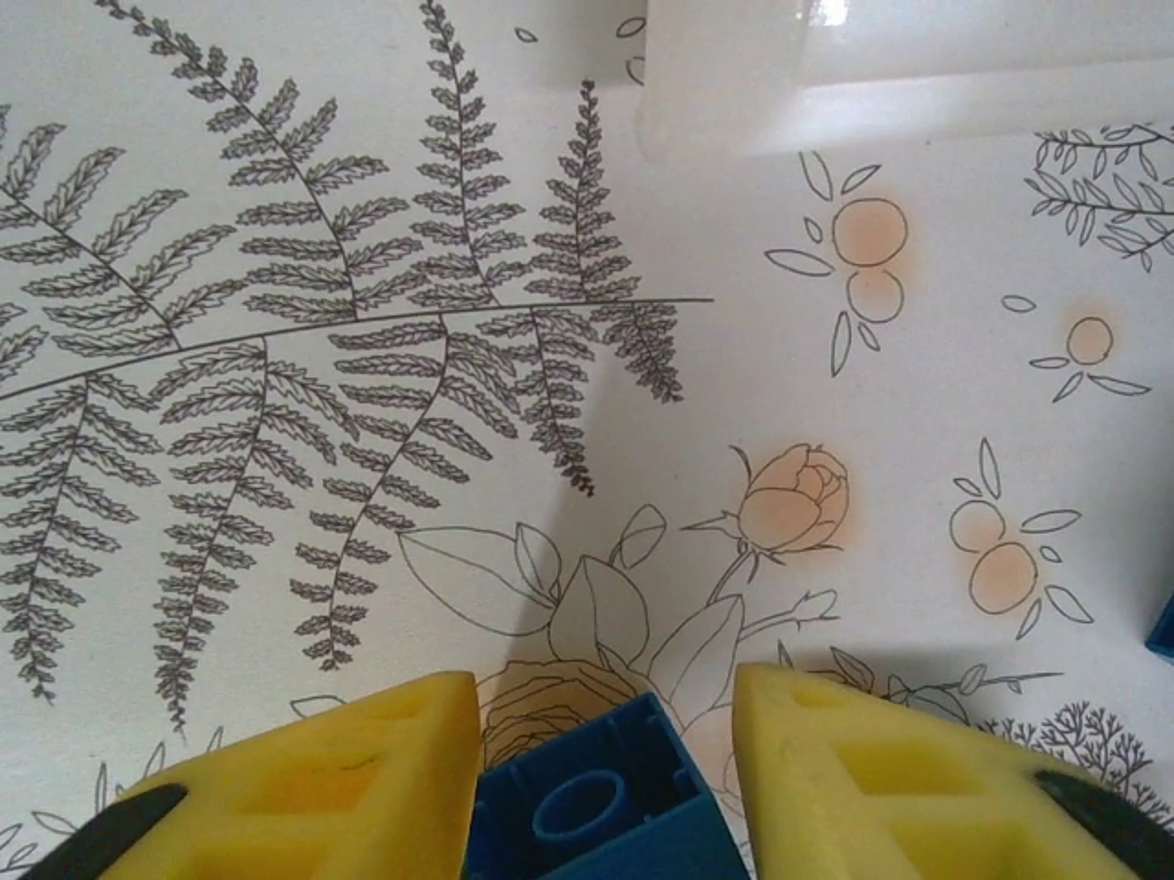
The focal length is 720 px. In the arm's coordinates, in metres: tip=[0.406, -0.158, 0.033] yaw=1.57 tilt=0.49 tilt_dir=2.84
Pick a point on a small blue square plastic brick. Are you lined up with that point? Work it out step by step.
Small blue square plastic brick: at (587, 807)
Going straight down, the gripper lands at: (590, 667)
Error right in the picture ≈ -0.003 m
Error up in the picture ≈ -0.011 m
Picture right, in the arm's axes = (cos(yaw), sin(yaw)) = (cos(1.57), sin(1.57)) = (0.001, 1.000)
Picture up, in the arm's axes = (-sin(yaw), cos(yaw)) = (-1.000, 0.001)
Move = error right × picture right + error up × picture up = -0.003 × (0.001, 1.000) + (-0.011) × (-1.000, 0.001) = (0.011, -0.003) m
Target = tip + move = (0.406, -0.158) + (0.011, -0.003) = (0.417, -0.161) m
Distance to move = √(0.011² + (-0.003)²) = 0.011 m
Lined up (within 0.02 m)? 0.011 < 0.02, so yes
